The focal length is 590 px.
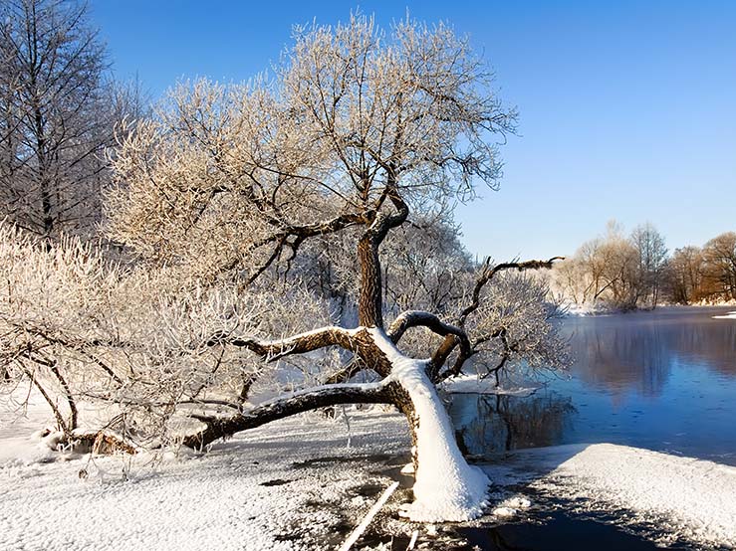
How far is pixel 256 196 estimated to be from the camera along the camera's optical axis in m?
10.5

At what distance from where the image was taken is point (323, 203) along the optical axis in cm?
1201

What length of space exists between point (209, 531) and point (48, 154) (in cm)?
1392

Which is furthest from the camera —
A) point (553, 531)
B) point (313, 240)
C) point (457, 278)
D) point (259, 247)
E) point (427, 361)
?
point (457, 278)

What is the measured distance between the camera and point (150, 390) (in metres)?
7.98

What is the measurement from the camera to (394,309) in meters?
18.4

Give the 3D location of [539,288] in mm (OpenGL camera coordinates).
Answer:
(5953, -465, -19861)

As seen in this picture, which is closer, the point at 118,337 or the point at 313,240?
the point at 118,337

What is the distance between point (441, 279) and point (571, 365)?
5566 millimetres

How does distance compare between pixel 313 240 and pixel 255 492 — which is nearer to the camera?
pixel 255 492

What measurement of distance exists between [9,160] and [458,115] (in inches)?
480

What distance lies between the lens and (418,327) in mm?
16500

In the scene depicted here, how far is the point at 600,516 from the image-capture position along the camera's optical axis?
6639 millimetres

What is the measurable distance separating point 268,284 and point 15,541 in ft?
23.4

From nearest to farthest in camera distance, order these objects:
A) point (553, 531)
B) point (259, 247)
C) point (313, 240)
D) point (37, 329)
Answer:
point (553, 531), point (37, 329), point (259, 247), point (313, 240)

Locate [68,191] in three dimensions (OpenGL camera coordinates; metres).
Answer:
(-8.25, 2.34, -17.20)

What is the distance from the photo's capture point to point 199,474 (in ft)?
29.1

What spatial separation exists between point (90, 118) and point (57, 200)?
2730mm

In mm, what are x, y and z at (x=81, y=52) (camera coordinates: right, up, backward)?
(-7950, 6252, -17277)

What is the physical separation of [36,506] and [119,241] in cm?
482

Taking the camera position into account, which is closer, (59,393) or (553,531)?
(553,531)

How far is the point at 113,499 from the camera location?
25.0ft

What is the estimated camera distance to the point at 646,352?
24.6 m
